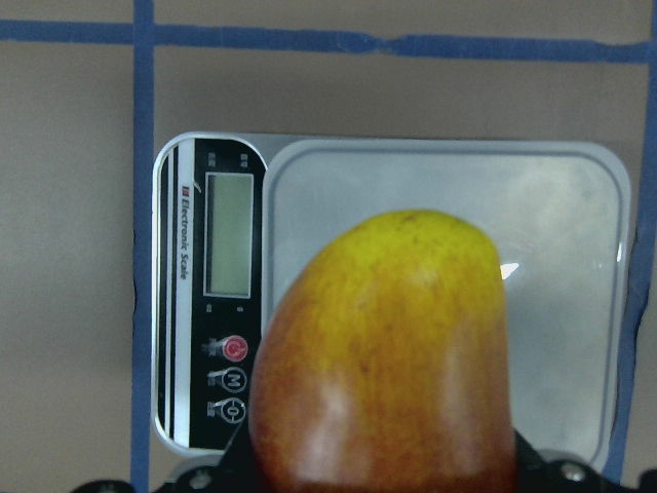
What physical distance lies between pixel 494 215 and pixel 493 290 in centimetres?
4.2

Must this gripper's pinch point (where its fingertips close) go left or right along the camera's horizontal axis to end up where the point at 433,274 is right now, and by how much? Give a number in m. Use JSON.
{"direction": "right", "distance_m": 0.018}

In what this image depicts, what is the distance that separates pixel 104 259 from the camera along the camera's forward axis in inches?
9.42

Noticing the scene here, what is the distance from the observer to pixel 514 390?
19.8cm

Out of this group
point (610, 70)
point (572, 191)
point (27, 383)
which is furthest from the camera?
point (27, 383)

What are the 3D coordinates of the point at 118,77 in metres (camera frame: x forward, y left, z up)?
(0.230, 0.103, 0.083)

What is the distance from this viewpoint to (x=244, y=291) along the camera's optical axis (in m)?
0.215

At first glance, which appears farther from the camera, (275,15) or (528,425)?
(275,15)

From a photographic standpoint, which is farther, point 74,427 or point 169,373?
point 74,427

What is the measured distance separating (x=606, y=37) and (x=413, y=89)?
0.298ft

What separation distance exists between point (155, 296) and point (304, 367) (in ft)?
0.365

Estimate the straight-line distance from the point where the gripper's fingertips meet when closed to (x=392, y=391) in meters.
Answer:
0.036

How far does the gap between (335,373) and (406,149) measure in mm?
99

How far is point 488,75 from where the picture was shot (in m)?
0.222

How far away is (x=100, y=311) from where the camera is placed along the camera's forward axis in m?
0.242

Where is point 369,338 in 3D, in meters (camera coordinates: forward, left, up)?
(0.133, -0.011, -0.025)

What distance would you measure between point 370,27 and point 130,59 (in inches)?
4.54

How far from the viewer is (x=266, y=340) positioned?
152mm

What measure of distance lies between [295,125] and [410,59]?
62 mm

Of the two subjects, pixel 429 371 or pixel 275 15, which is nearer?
pixel 429 371

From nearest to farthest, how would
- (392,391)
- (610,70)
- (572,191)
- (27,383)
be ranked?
(392,391) → (572,191) → (610,70) → (27,383)

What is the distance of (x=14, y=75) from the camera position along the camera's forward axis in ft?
0.761

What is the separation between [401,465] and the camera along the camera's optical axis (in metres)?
0.125

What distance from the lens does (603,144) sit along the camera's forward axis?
223 millimetres

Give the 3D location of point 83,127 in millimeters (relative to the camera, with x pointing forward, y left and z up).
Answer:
(233, 121, 59)

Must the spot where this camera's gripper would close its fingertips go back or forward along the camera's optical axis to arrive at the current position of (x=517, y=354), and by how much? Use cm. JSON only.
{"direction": "forward", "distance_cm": 3.6}

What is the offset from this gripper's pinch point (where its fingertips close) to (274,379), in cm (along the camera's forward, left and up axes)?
(-2.0, 2.9, 1.9)
